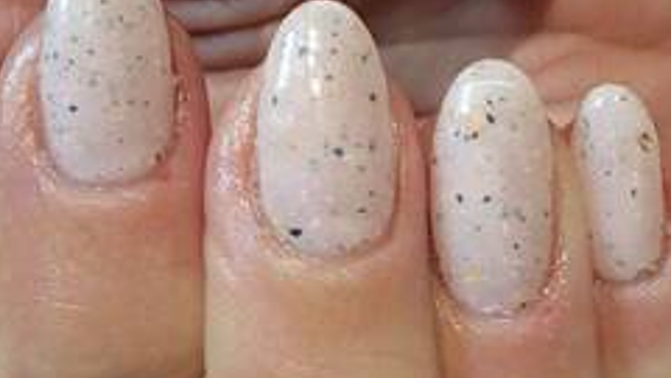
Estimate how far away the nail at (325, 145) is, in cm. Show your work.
Endpoints: (323, 0), (322, 258)
Physical span ≈ 2.5 cm
Apparent span = √((323 − 322)² + (258 − 0)²) = 258 px
Focal length ≈ 1210 px
Depth = focal length × physical span ÷ apparent span = 1210 × 2.5 ÷ 258 = 11.7 cm
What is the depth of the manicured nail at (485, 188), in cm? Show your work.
Endpoints: (493, 60), (493, 316)
Physical span ≈ 2.5 cm
Apparent span = 316 − 60 = 256 px
Depth = focal length × physical span ÷ apparent span = 1210 × 2.5 ÷ 256 = 11.8 cm
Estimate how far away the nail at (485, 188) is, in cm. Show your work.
Endpoints: (493, 60), (493, 316)
Physical span ≈ 2.5 cm
Apparent span = 316 − 60 = 256 px
Depth = focal length × physical span ÷ apparent span = 1210 × 2.5 ÷ 256 = 11.8 cm
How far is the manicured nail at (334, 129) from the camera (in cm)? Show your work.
Endpoints: (323, 0), (322, 258)
Physical span ≈ 2.5 cm
Apparent span = √((323 − 322)² + (258 − 0)²) = 258 px
Depth = focal length × physical span ÷ apparent span = 1210 × 2.5 ÷ 258 = 11.7 cm
